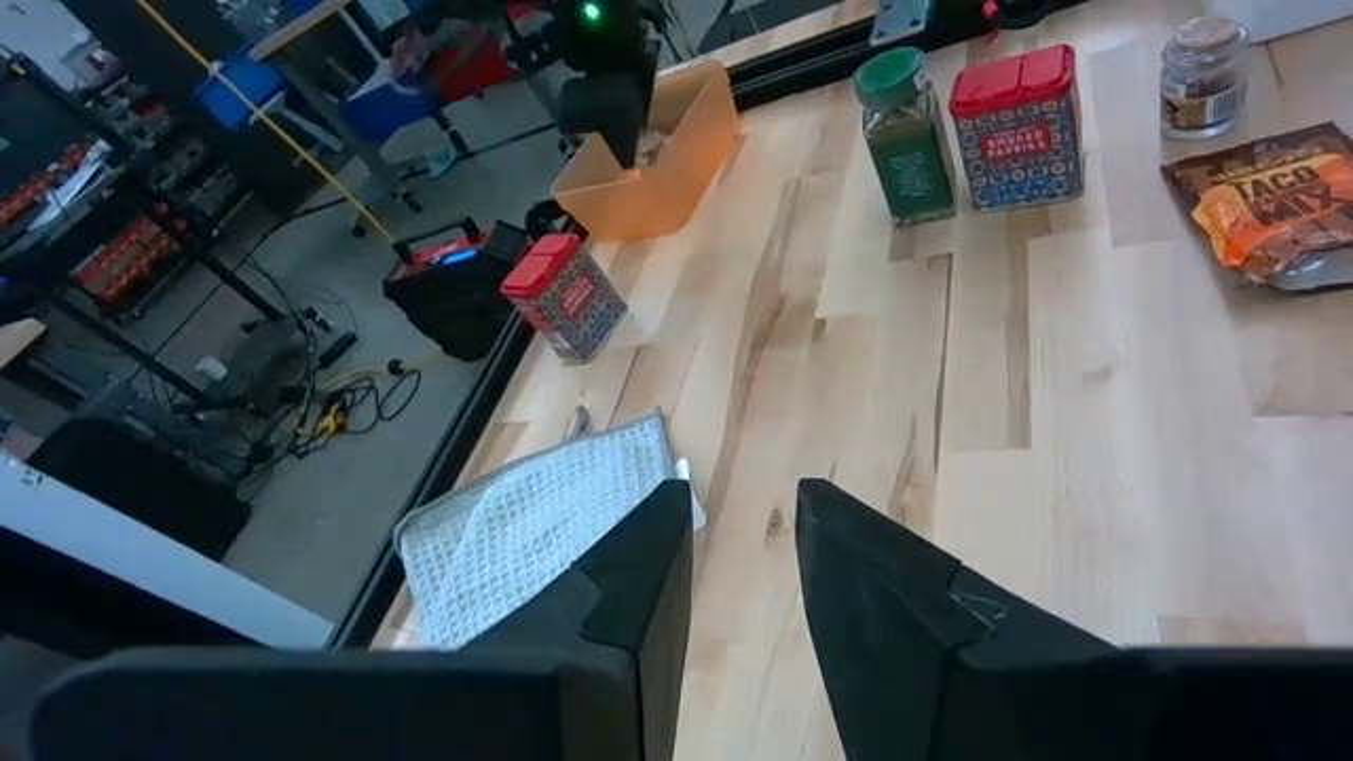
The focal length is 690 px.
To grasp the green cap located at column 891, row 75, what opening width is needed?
1.7 in
